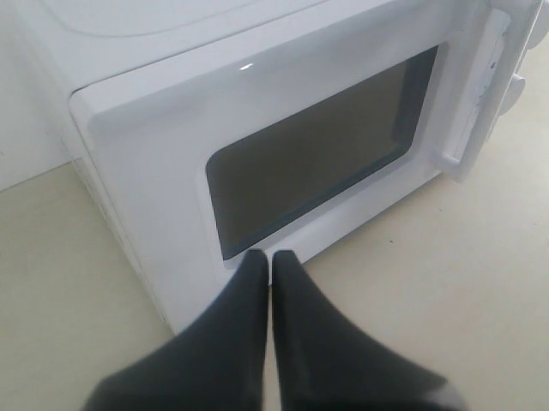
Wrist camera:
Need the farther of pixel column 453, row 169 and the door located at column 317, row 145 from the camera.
Pixel column 453, row 169.

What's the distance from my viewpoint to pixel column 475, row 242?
46.4 cm.

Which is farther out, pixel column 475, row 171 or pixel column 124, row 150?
Pixel column 475, row 171.

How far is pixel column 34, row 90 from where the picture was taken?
50.1 cm.

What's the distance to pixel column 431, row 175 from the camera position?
51.2 cm.

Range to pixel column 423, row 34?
31.8 cm.

